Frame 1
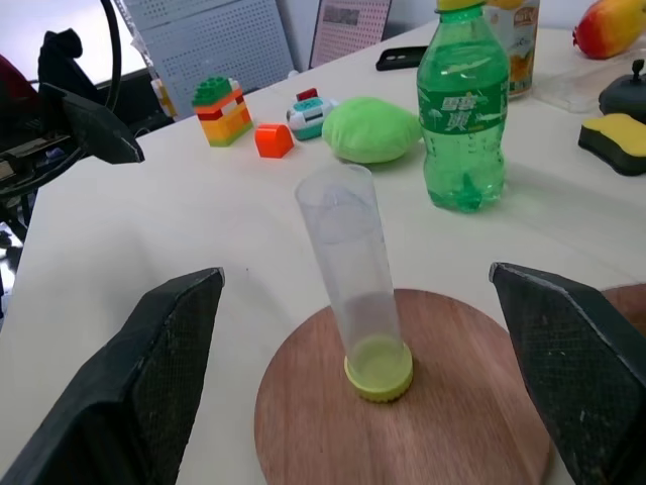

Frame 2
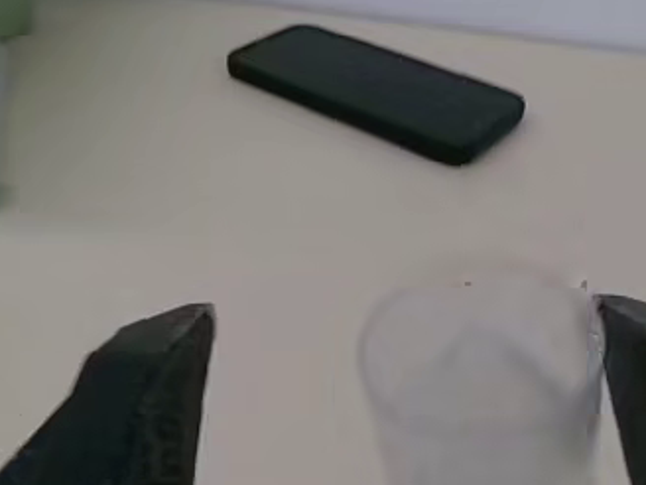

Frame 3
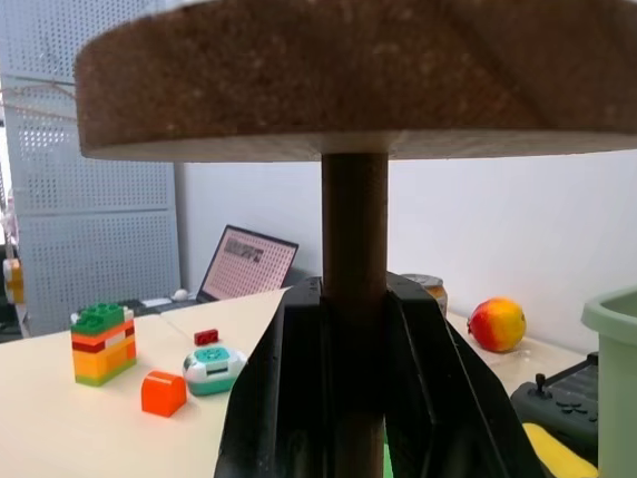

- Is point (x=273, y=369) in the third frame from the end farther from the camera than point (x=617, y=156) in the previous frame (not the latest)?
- no
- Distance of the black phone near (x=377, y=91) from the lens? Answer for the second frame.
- 0.433 metres
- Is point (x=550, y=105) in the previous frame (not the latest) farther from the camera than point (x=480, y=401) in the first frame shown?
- yes
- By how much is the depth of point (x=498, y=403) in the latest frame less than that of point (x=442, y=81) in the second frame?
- 0.389 metres
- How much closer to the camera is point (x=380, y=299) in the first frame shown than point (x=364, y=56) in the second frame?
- 0.301 metres
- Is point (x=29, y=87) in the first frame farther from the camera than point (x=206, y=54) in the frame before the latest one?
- no
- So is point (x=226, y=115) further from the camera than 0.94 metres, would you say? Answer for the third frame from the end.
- no
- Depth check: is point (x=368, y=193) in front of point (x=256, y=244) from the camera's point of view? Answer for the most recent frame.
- yes
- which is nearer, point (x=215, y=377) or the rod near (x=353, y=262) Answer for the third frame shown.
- the rod near (x=353, y=262)
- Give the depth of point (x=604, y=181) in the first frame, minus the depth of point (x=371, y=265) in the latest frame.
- 0.241 metres
